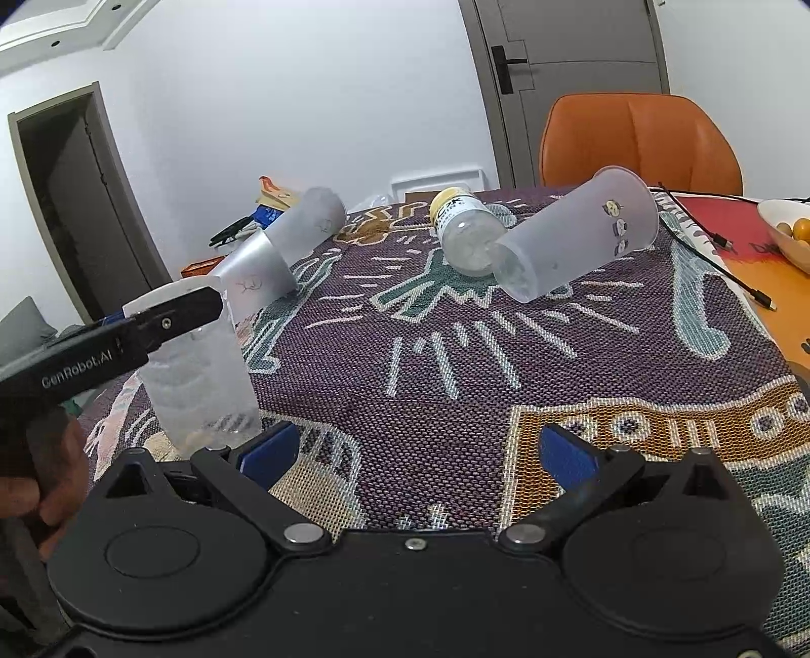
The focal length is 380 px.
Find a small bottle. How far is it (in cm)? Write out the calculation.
Position in the image: (462, 220)
Edges: (444, 253), (488, 209)
Span in the image = sqrt((488 - 444)**2 + (253 - 209)**2) = 62 px
Actual span ~ 5.7 cm
Distance = focal length * actual span / span in the image = 380 * 5.7 / 62 = 34.9 cm
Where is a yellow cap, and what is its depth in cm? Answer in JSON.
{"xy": [445, 195], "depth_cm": 39.4}
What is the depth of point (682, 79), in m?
0.956
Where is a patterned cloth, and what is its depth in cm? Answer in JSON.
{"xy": [417, 382], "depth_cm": 24.9}
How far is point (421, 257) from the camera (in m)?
0.413
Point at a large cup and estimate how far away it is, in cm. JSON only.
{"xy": [608, 218], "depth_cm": 26.7}
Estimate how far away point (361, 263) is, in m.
0.442
